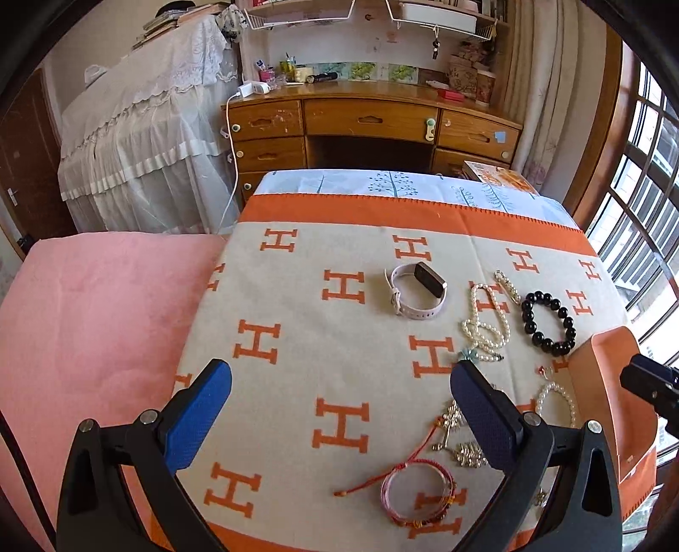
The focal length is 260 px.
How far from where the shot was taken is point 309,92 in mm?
766

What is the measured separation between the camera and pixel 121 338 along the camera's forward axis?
0.39m

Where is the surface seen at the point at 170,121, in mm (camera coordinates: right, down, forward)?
(-692, -686, 745)

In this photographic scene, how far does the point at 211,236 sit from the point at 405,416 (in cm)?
56.9

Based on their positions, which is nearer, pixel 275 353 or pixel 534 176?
pixel 275 353

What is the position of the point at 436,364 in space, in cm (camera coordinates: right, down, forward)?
(9.3, 7.2, 22.8)

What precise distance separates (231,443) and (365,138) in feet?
3.37

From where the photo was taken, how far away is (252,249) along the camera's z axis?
329mm

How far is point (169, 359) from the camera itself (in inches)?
14.58

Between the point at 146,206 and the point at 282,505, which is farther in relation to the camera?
the point at 146,206

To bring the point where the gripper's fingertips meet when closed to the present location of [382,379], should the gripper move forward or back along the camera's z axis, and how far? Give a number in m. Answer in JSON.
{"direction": "forward", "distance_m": 0.092}

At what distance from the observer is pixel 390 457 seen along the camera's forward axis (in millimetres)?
178

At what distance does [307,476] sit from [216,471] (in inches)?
3.23

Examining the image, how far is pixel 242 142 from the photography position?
908mm

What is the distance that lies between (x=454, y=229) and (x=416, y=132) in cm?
67.7

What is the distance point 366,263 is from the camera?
308mm

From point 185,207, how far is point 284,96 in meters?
0.71

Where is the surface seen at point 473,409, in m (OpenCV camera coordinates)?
(0.052, 0.047, 0.083)

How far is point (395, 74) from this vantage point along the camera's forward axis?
1.00 meters

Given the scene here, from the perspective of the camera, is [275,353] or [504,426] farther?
[275,353]

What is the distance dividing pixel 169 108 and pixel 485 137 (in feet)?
4.20

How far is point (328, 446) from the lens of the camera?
0.19 metres

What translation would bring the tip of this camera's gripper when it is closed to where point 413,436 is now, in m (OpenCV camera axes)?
(0.064, 0.090, 0.058)

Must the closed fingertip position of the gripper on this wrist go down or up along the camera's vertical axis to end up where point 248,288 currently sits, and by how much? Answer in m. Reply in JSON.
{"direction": "up", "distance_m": 0.034}

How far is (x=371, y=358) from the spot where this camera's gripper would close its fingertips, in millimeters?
114

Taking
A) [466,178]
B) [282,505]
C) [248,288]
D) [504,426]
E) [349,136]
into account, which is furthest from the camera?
[349,136]

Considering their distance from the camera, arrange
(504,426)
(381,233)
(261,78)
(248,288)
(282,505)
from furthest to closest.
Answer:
(261,78) > (381,233) > (248,288) > (282,505) > (504,426)
